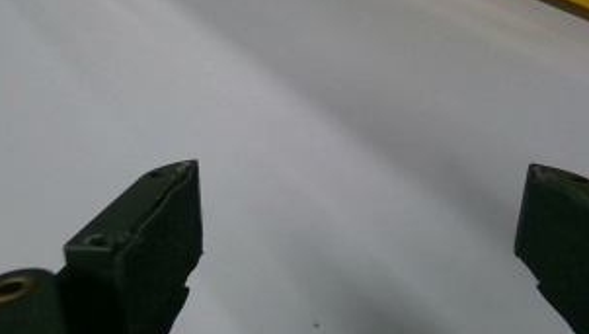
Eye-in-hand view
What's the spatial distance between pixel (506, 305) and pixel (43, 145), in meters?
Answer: 0.222 meters
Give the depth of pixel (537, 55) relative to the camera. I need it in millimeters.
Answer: 182 millimeters
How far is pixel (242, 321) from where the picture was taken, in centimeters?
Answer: 15.4 centimeters
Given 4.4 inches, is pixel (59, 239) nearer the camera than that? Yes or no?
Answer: No
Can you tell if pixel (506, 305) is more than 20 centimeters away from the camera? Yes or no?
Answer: No
